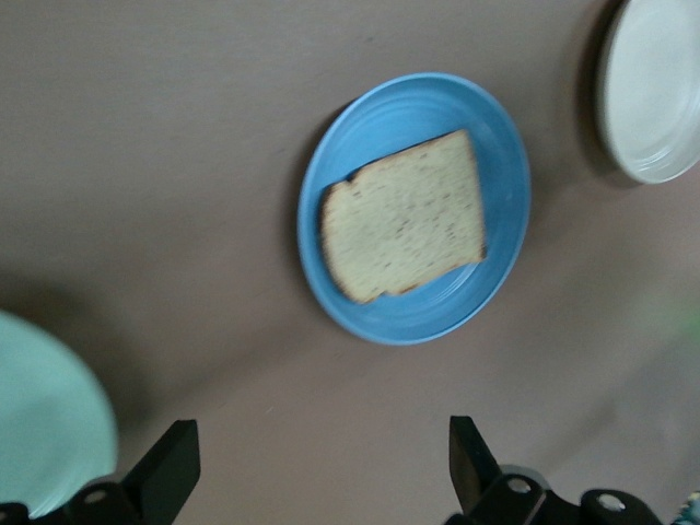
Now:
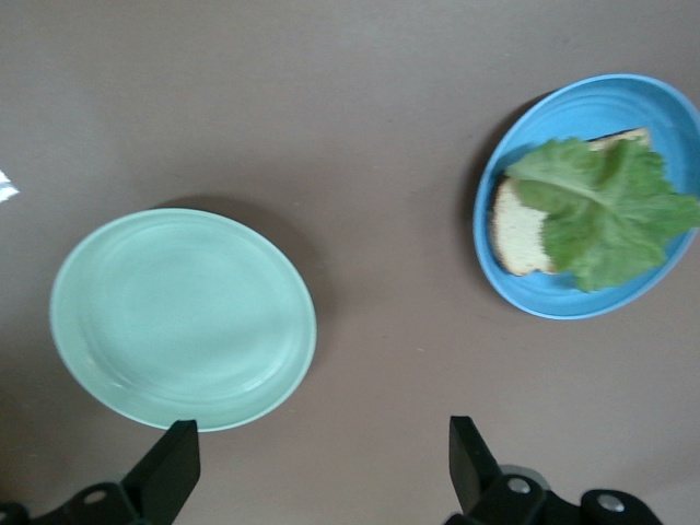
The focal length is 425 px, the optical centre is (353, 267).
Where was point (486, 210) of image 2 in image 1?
[314, 234]
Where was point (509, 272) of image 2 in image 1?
[354, 301]
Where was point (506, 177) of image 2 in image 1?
[331, 194]
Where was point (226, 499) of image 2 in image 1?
out of view
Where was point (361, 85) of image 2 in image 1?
[124, 94]
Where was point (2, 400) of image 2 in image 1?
out of view
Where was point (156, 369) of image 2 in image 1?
out of view
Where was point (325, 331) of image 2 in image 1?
[137, 418]
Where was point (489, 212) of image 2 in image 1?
[318, 236]
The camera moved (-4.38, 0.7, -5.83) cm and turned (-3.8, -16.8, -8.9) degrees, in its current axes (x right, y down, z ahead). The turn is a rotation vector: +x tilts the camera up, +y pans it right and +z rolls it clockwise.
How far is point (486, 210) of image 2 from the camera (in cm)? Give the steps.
Same point in image 1: (314, 234)
Lens distortion: small
Corrected for the turn = (314, 234) rotated by (3.8, 16.8, 8.9) degrees = (448, 209)
Parallax in x = 448 - 486 = -38 px
Pixels from centre = 448 - 353 = 95 px
Depth = (focal length * move right - pixels from centre * move ahead) / parallax = (425 * (-4.38) - 95 * (-5.83)) / (-38) = (-1861.5 - (-553.85)) / (-38) = -1307.65 / (-38) = 34.4 cm
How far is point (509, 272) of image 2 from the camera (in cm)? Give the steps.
Same point in image 1: (354, 301)
Lens distortion: small
Corrected for the turn = (354, 301) rotated by (3.8, 16.8, 8.9) degrees = (478, 283)
Parallax in x = 478 - 509 = -31 px
Pixels from centre = 478 - 353 = 125 px
Depth = (focal length * move right - pixels from centre * move ahead) / parallax = (425 * (-4.38) - 125 * (-5.83)) / (-31) = (-1861.5 - (-728.75)) / (-31) = -1132.75 / (-31) = 36.5 cm
